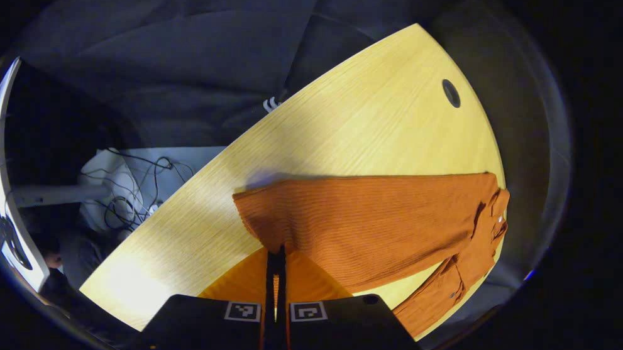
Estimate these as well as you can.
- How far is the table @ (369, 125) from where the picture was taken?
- ~0.180 metres.
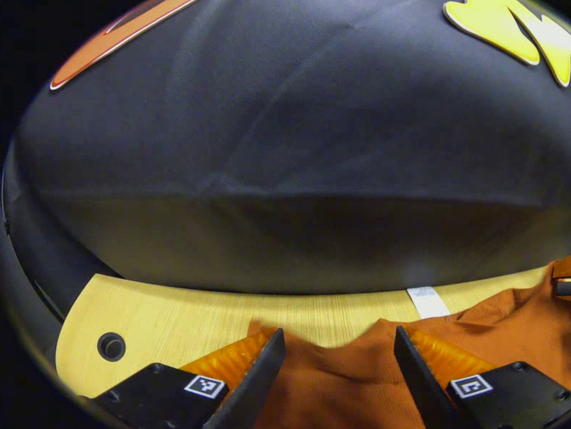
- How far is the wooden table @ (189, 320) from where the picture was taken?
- ~0.243 metres.
